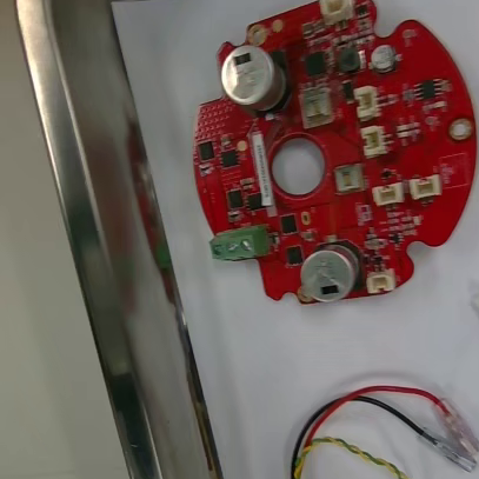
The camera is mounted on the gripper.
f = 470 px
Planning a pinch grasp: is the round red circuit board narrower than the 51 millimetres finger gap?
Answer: No.
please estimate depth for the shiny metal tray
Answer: 140 millimetres.
